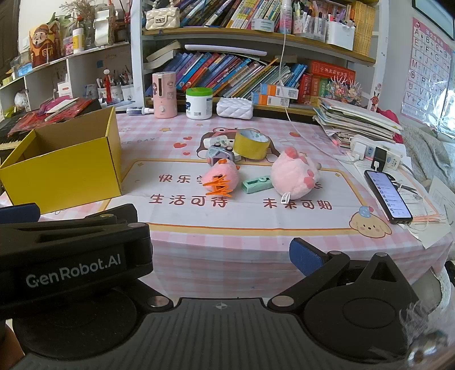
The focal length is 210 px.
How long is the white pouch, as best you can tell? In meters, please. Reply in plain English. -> The overall length of the white pouch works out to 0.124 m.
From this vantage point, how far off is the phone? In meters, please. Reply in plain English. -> The depth of the phone is 0.357 m.
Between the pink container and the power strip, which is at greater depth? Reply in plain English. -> Between the pink container and the power strip, the object deeper in the scene is the pink container.
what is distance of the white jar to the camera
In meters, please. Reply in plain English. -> The white jar sits 0.656 m from the camera.
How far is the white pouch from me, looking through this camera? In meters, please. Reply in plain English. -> Relative to the camera, the white pouch sits at a depth of 0.680 m.
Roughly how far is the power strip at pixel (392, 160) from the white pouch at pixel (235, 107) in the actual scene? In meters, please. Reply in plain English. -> The straight-line distance between the power strip and the white pouch is 0.537 m.
